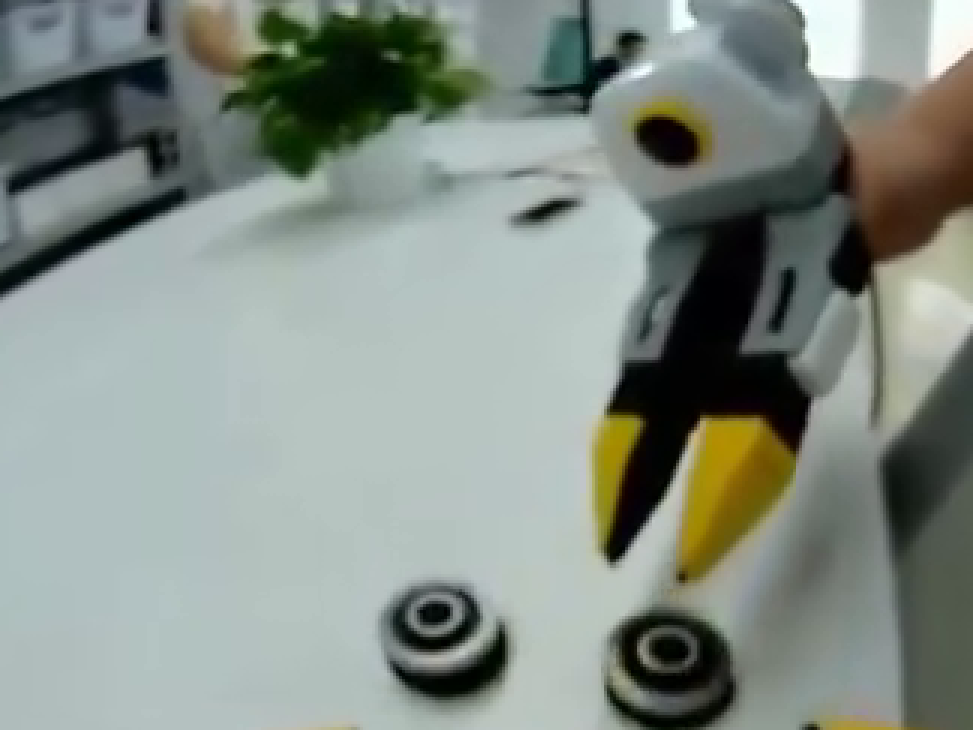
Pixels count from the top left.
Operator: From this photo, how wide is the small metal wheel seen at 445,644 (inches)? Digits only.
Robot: 1.6
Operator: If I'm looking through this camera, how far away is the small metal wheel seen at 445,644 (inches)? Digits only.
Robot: 7.9
